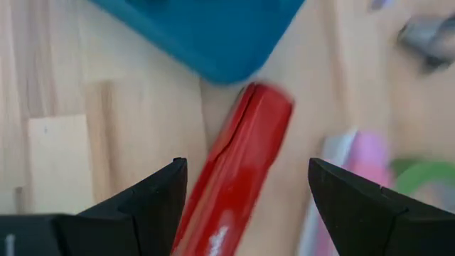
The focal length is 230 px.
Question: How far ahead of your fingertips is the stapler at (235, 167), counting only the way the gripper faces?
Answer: Approx. 1.3 inches.

